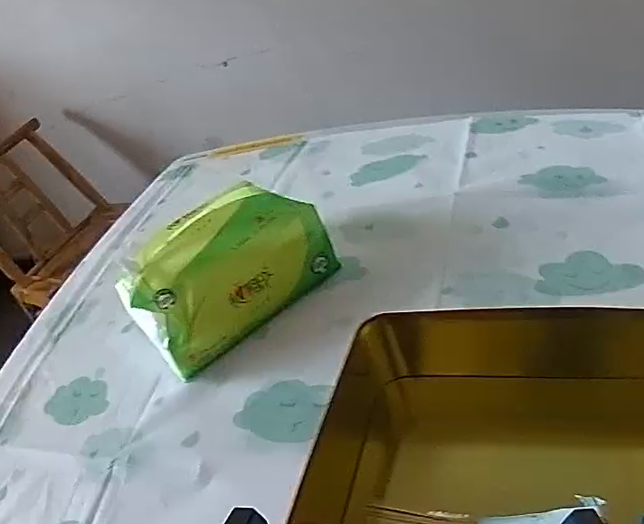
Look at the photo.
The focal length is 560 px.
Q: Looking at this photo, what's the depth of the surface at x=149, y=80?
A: about 140.4 cm
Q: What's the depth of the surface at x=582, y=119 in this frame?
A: about 47.8 cm
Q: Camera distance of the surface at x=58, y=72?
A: about 147.1 cm
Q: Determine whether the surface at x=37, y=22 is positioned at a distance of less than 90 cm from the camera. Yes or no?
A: no
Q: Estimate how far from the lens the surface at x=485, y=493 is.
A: about 22.2 cm
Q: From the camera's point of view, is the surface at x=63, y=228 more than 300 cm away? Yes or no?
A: no
